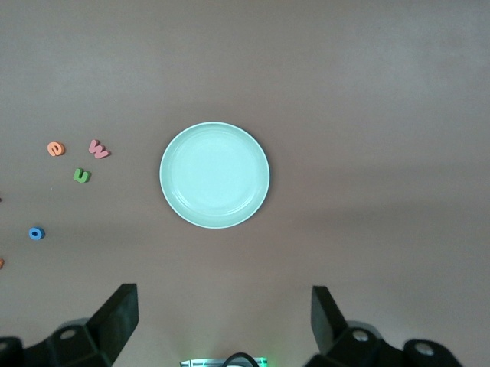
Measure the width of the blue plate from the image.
Maybe 19.7 centimetres.

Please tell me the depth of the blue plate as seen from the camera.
The blue plate sits about 55.5 centimetres away.

